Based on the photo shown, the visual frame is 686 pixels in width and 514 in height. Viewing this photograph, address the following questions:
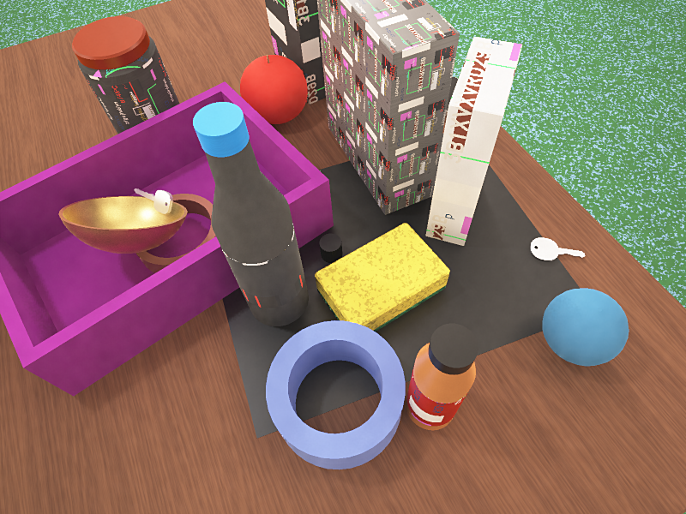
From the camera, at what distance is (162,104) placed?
53.1 cm

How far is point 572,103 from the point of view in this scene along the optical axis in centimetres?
199.3

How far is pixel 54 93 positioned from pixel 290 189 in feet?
1.33

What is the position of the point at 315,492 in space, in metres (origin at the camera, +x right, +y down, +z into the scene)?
(-0.022, 0.189, 0.380)

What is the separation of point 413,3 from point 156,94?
0.29 m

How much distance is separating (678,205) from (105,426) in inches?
75.53

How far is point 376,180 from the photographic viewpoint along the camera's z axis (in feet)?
1.67

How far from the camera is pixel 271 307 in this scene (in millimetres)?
426

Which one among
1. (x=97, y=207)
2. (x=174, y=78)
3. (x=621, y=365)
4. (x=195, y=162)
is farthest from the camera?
(x=174, y=78)

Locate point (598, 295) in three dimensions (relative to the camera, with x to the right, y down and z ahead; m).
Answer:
(0.212, 0.032, 0.393)

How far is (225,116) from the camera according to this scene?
0.28m

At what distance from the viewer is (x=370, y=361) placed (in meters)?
0.40

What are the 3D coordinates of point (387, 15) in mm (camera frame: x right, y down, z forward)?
(36, -198, 388)

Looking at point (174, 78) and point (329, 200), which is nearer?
point (329, 200)

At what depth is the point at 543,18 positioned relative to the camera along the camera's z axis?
2.33 metres

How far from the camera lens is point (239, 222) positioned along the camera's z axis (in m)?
0.33

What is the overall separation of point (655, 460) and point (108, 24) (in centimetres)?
65.3

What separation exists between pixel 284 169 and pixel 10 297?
0.28 m

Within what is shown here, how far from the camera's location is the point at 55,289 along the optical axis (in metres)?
0.49

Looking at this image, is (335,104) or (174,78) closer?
(335,104)

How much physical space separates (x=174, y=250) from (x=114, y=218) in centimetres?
6.8

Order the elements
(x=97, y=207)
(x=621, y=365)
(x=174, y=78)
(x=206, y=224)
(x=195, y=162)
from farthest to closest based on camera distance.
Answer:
1. (x=174, y=78)
2. (x=195, y=162)
3. (x=206, y=224)
4. (x=97, y=207)
5. (x=621, y=365)
